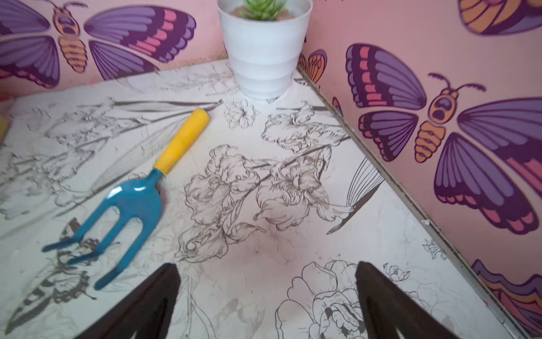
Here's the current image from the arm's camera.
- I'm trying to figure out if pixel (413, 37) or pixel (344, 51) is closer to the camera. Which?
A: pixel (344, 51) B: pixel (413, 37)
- B
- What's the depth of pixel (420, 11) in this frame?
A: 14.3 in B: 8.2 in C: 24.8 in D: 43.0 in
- B
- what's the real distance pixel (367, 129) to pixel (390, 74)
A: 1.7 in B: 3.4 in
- B
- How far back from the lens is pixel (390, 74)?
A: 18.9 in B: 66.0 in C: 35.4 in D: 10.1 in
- D
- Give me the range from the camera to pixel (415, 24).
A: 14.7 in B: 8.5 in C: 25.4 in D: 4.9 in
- B
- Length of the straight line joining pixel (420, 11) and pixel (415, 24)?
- 0.4 in
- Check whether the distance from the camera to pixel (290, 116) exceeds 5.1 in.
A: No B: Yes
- B
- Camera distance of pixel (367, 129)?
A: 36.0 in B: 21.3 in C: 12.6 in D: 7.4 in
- C
